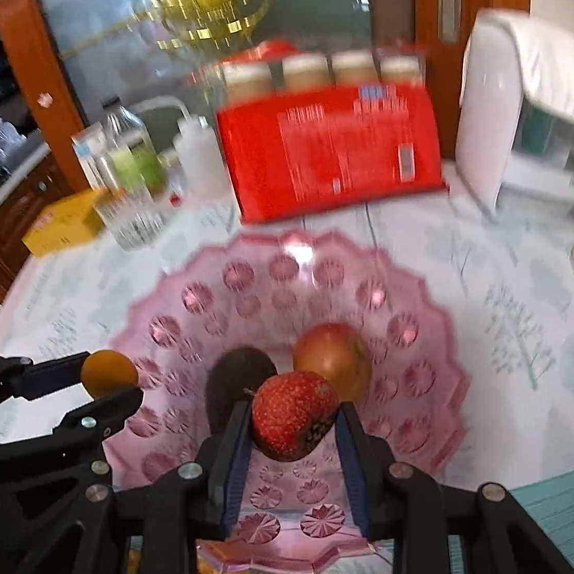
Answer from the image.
With the gripper opened to 5.1 cm, will the bumpy red strawberry-like fruit @ <295, 421> fit between the fingers?
Answer:
Yep
How much distance separates the camera from the bumpy red strawberry-like fruit @ <295, 421>? Give it in cm.
Answer:
10.1 cm
